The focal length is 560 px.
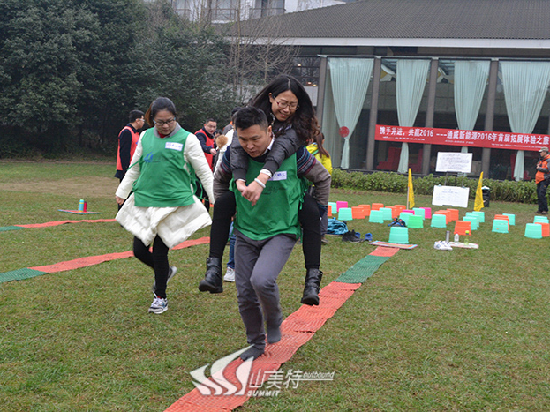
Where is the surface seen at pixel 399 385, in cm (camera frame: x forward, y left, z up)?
(345, -76, -109)

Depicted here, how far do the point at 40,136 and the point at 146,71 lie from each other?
630 cm

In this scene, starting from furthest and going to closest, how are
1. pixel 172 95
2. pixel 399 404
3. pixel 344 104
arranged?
pixel 172 95 → pixel 344 104 → pixel 399 404

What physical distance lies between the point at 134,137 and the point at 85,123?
24360 millimetres

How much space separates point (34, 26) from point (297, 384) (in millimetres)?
26018

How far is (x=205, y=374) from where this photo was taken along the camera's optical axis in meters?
3.48

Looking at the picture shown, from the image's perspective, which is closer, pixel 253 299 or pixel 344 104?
pixel 253 299

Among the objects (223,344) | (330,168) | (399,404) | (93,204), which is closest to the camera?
(399,404)

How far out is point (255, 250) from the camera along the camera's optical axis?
11.8 ft

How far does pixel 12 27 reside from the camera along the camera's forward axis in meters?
25.0

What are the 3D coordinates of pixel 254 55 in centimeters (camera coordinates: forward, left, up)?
(3055, 110, 818)

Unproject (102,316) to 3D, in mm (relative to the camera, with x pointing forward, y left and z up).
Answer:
(4582, 1407, -902)

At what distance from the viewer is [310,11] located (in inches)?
1218

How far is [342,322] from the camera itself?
15.5ft

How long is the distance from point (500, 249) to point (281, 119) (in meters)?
6.53

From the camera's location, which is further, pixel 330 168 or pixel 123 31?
pixel 123 31

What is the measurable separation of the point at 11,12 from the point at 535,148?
22.9m

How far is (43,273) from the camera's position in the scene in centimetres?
591

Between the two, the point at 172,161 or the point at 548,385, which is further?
the point at 172,161

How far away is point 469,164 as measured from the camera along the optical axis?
52.8 ft

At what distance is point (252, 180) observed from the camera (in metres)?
3.52

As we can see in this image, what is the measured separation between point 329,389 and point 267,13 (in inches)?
1417

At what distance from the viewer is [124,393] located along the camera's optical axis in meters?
3.14
